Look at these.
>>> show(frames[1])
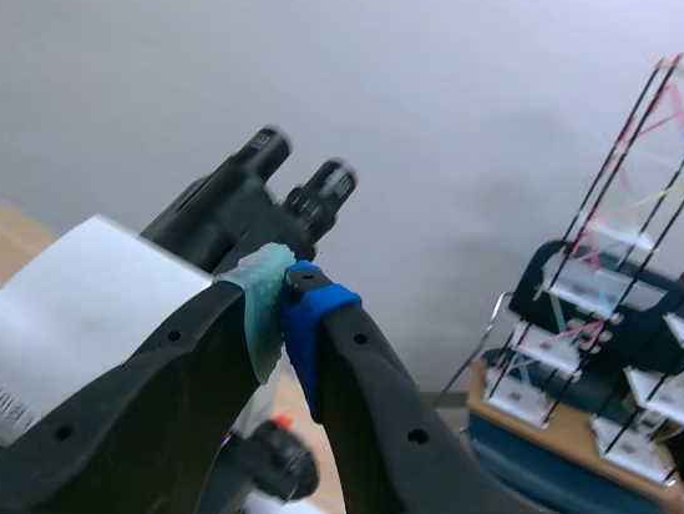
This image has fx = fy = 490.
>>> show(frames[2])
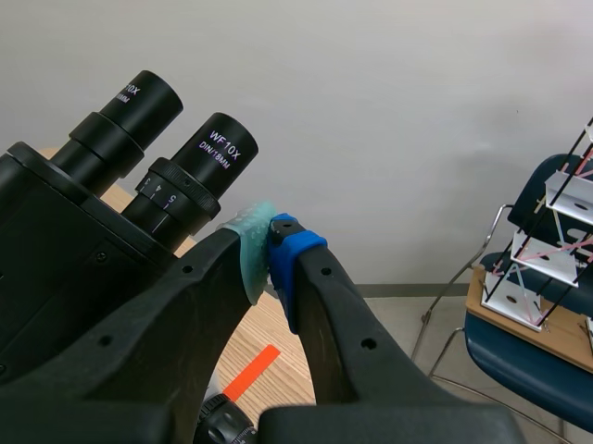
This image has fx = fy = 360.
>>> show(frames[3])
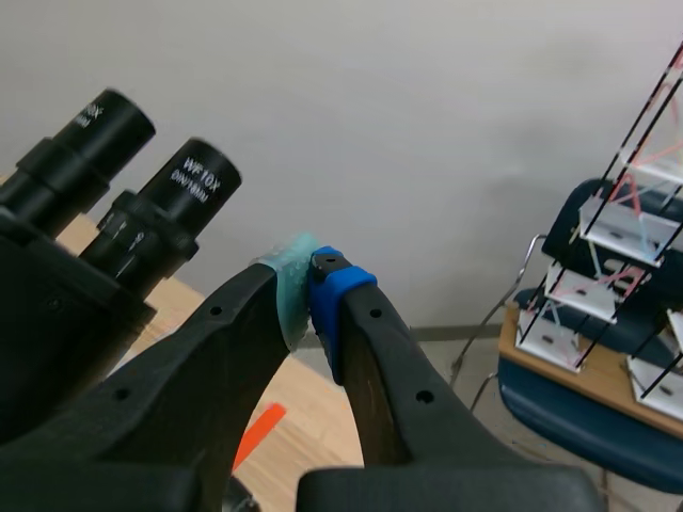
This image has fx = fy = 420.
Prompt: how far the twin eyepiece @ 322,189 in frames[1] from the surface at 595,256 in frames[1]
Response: 1.000 m

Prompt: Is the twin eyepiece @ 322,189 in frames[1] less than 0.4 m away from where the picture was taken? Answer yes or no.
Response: yes

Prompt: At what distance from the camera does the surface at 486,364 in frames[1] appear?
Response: 1.319 m

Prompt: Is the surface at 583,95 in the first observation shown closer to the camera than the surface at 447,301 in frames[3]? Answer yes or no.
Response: yes

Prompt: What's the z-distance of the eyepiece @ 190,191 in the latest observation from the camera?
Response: 0.159 m

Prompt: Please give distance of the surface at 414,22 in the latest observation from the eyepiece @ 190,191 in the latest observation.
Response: 0.892 m

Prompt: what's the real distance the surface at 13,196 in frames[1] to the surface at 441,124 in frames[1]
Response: 1.022 m

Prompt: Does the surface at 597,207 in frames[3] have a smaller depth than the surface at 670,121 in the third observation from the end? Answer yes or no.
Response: yes

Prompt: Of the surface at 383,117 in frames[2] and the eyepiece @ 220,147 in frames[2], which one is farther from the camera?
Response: the surface at 383,117 in frames[2]

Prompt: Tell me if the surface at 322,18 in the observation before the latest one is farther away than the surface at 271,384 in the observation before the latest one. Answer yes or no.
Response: yes

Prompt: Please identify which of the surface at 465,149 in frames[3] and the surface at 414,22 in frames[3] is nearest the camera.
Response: the surface at 414,22 in frames[3]

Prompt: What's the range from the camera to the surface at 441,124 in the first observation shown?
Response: 1.201 m

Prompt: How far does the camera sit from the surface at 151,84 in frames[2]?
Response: 0.183 m

